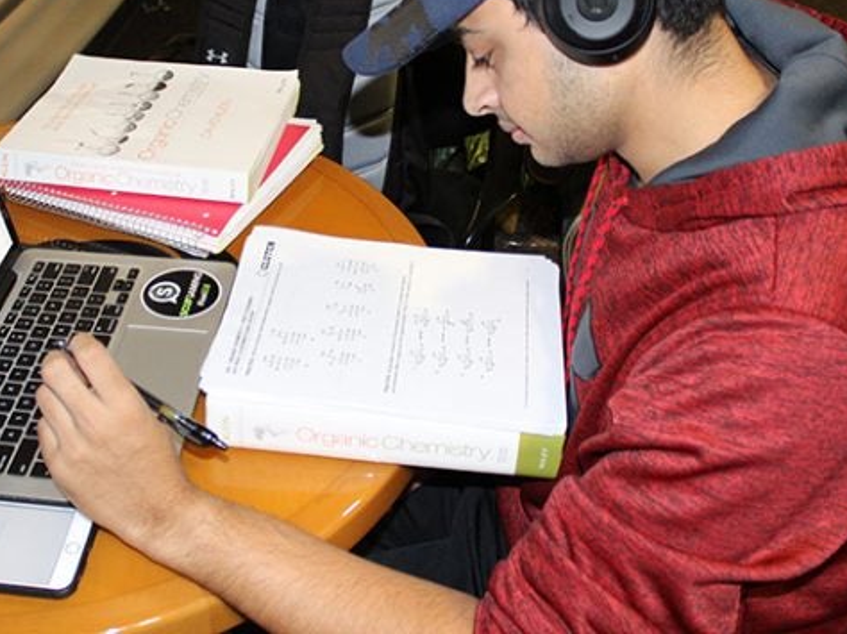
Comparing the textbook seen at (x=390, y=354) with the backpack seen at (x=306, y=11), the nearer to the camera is the textbook.
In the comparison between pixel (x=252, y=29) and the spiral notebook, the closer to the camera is the spiral notebook.
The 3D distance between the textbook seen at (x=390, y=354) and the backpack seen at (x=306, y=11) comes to 73 centimeters.
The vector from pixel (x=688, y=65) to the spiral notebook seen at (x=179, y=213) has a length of 47 centimeters.
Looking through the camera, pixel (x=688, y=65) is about 106 centimeters away.
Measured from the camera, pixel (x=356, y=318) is 115 centimeters away.
